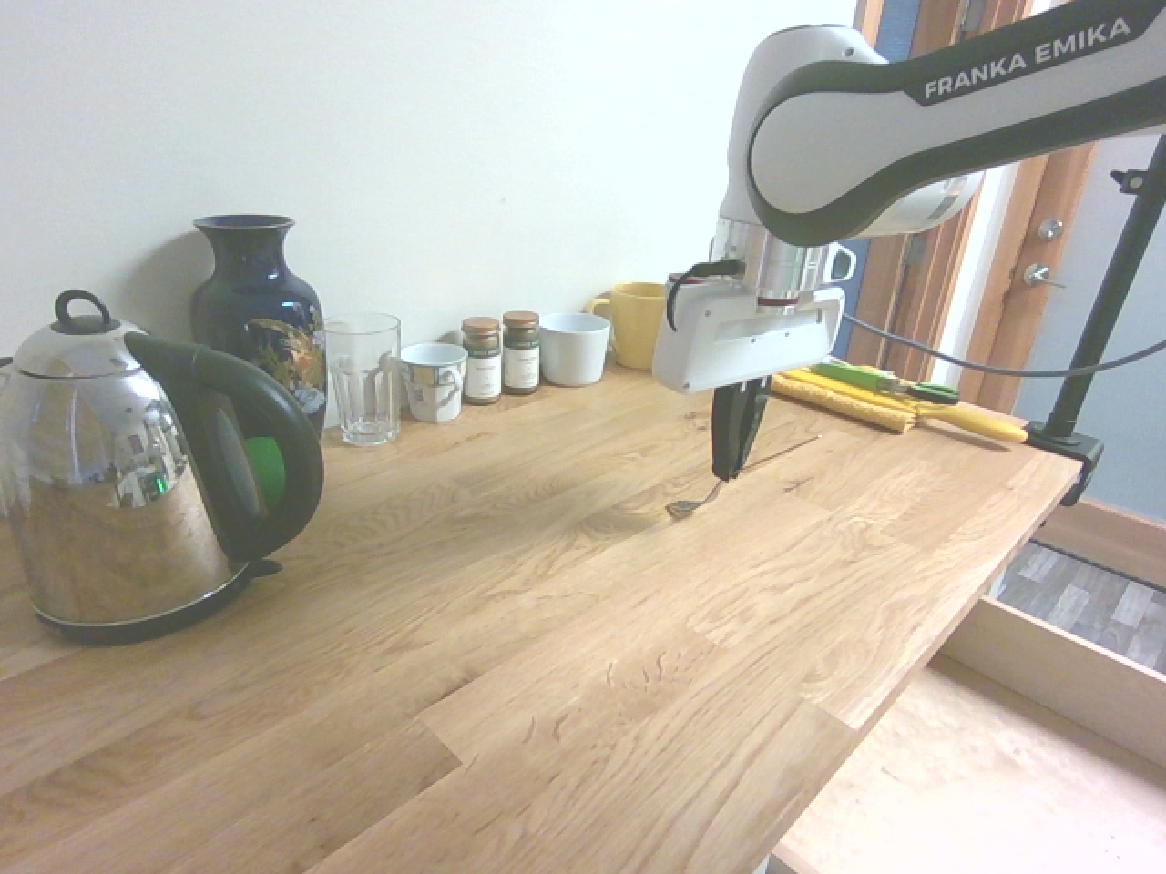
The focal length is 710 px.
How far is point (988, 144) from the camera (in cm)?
34.4
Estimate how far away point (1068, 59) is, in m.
0.317
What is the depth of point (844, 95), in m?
0.377
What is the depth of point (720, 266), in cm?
53.1
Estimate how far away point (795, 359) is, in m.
0.616
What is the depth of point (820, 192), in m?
0.394
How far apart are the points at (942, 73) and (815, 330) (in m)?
0.285
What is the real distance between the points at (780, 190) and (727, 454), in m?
0.271
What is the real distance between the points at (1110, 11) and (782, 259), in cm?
24.0
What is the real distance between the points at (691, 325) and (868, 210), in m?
0.156
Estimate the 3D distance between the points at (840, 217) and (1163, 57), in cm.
14.6
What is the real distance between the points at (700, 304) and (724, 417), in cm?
13.2
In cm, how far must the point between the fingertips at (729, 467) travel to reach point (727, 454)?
2.3
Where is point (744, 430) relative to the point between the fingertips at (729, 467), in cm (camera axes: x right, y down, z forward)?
0.7, -3.3, -2.6
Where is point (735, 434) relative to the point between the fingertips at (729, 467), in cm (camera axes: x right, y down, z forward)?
-0.2, -3.0, -3.3
